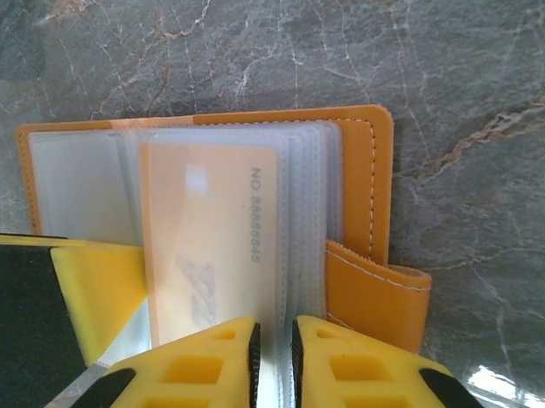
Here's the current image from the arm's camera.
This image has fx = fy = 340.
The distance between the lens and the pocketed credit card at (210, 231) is 10 centimetres.
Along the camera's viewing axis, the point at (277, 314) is 9 centimetres out.
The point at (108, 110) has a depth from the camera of 13 centimetres.
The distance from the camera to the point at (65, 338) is 9 centimetres.
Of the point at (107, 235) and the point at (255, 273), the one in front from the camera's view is the point at (255, 273).
